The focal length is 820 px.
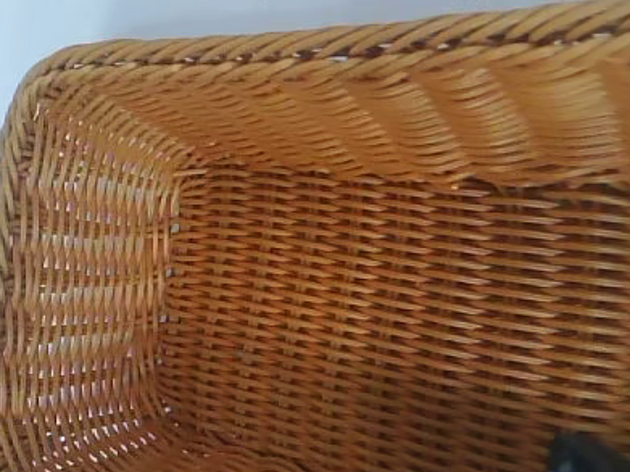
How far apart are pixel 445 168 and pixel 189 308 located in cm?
13.7

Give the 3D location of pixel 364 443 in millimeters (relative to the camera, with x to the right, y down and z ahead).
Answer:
(19, 79, 313)

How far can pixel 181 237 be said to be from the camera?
373 millimetres

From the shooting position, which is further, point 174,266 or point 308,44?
point 174,266

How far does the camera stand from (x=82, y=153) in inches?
13.45

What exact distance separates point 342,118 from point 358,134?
13mm

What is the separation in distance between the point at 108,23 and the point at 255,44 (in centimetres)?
18.3

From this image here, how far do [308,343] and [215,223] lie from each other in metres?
0.07

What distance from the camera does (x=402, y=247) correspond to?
31.4 cm

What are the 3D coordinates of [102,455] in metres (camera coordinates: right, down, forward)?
(-0.089, 0.092, 0.338)

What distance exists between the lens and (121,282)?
1.189 feet

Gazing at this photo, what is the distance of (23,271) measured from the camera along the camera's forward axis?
1.070 feet

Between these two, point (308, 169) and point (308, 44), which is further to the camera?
point (308, 169)

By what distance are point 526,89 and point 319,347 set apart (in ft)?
0.45

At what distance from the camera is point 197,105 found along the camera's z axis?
30.7cm

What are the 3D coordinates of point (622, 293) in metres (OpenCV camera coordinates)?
(0.097, 0.019, 0.272)

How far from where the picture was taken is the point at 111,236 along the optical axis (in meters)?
0.36

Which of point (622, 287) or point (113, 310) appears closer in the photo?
point (622, 287)

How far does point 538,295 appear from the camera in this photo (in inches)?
11.20

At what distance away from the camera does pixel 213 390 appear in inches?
13.94

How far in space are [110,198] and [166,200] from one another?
0.03m
